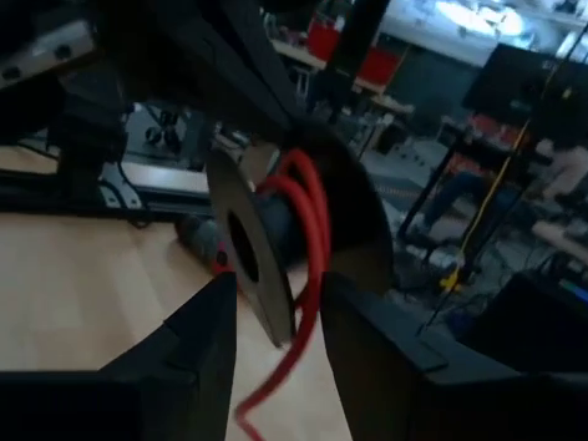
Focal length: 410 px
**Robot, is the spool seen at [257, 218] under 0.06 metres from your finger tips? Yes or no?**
yes

